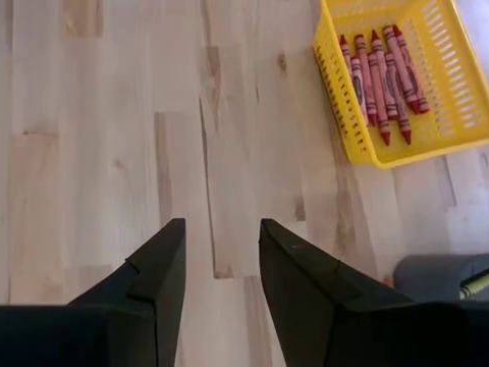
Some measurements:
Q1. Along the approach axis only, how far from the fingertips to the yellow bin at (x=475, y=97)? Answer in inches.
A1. 7 in

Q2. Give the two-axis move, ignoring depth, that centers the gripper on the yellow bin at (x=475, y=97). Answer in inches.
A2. 9 in to the right, 1 in up

